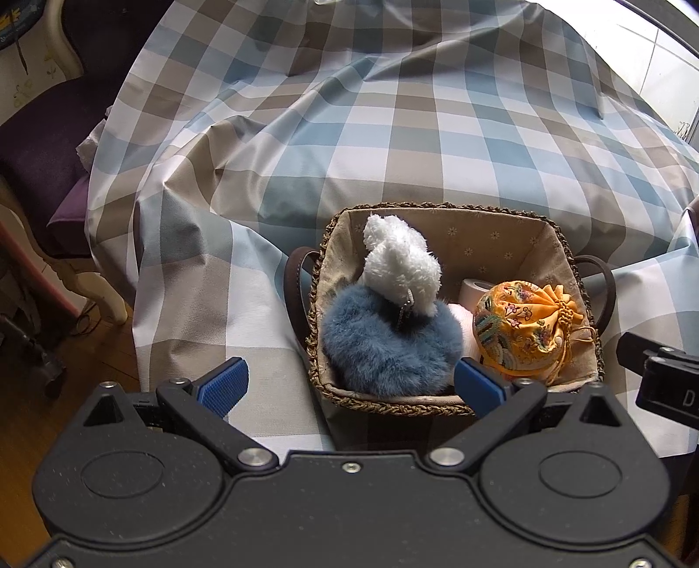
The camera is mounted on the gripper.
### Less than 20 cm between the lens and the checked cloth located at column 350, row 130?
Nope

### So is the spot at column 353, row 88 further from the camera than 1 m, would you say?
Nope

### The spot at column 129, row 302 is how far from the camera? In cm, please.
34.9 cm, roughly.

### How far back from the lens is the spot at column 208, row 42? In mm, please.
Depth: 454 mm.

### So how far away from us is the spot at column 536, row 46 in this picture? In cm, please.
The depth is 47.2 cm.

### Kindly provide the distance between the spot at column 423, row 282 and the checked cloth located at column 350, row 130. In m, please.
Estimated: 0.266 m.

